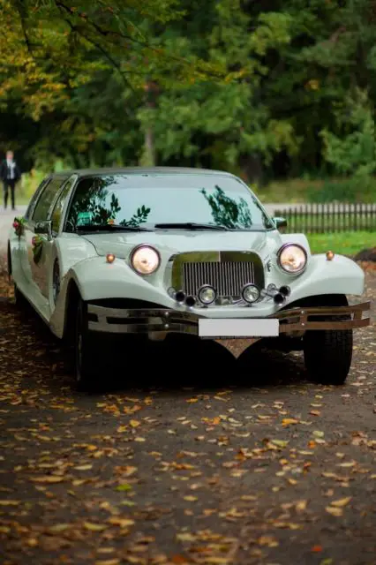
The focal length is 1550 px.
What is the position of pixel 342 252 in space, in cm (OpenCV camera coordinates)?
(311, -61, 3136)

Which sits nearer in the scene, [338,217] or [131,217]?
[131,217]

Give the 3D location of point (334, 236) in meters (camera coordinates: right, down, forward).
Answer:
(3.51, -1.11, 37.17)

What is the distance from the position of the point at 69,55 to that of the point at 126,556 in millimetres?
20720

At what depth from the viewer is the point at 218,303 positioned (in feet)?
36.8

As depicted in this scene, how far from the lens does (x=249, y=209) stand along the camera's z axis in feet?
42.6

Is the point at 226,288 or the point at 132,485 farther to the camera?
the point at 226,288

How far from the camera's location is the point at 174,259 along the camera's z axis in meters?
11.2

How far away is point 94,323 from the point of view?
1100 centimetres

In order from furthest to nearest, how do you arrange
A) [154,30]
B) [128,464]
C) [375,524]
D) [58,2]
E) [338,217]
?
1. [154,30]
2. [338,217]
3. [58,2]
4. [128,464]
5. [375,524]

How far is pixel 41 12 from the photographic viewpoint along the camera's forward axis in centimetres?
2091

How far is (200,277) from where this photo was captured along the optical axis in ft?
36.9

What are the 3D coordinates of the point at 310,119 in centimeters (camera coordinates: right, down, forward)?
(583, -777, 7412)

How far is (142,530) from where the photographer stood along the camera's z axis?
22.9 ft

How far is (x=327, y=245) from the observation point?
33.3 m

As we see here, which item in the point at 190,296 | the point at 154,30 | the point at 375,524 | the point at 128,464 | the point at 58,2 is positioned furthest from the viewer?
the point at 154,30

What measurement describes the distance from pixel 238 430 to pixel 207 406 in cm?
103

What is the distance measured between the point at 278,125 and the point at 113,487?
61.9m

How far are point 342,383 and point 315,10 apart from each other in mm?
59331

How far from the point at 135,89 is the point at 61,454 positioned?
2101 centimetres

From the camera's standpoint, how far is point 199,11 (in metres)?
68.0

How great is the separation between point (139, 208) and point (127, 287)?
1670mm

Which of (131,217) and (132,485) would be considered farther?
(131,217)
